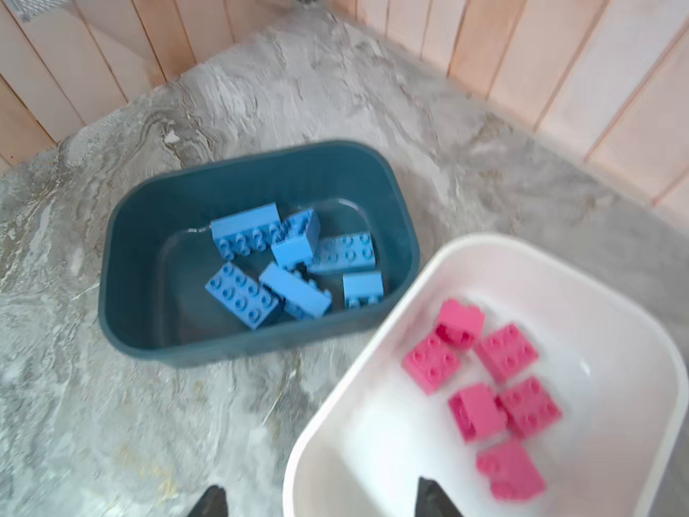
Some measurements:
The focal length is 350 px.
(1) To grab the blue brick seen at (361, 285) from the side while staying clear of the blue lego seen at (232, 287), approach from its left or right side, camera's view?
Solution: right
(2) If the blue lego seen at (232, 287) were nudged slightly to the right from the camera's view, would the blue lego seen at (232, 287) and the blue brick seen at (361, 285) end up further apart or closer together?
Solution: closer together
